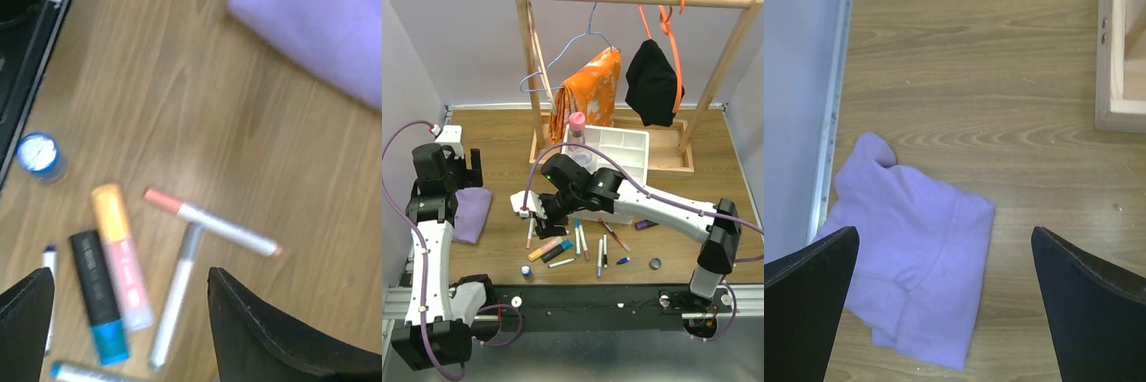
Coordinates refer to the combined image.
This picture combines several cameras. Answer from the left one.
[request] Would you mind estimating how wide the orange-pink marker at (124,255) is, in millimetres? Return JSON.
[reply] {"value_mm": 24}
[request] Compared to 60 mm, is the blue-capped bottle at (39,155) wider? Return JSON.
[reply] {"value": false}
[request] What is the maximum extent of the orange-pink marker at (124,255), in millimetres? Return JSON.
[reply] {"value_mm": 117}
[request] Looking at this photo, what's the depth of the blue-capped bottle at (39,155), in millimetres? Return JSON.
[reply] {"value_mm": 275}
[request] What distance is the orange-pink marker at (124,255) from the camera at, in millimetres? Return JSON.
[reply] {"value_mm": 326}
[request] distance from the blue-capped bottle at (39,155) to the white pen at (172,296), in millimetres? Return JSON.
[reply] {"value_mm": 152}
